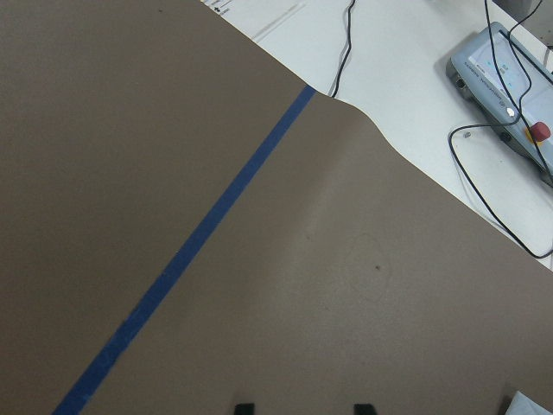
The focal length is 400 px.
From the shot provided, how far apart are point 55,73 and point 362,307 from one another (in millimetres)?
262

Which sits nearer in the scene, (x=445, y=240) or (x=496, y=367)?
(x=496, y=367)

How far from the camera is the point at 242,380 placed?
232 millimetres

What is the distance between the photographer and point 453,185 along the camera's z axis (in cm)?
54.4

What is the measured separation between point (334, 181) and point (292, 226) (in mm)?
59

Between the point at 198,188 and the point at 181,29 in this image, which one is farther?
the point at 181,29

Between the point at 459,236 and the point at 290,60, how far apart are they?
1.012 feet

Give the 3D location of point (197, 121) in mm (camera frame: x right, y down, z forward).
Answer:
(-58, -65, 295)

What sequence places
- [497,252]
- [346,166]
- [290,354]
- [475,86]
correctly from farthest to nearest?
[475,86] → [497,252] → [346,166] → [290,354]

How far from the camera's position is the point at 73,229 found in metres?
0.230

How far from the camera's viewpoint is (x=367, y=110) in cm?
53.9

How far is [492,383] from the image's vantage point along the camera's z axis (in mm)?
301

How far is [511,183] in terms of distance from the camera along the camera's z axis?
598 millimetres

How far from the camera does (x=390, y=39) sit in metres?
0.630

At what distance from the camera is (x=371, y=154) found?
0.352 meters

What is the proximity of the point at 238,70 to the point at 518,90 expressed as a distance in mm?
544

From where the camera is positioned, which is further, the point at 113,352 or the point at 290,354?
the point at 290,354

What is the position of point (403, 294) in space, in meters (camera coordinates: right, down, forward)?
(0.095, 0.064, 0.303)

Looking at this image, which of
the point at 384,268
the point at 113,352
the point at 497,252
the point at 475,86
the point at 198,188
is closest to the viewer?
the point at 113,352

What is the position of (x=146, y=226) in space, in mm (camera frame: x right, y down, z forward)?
(-80, 10, 248)

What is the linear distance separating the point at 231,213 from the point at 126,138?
0.279 ft

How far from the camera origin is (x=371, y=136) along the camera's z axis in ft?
1.178

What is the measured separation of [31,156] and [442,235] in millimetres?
312
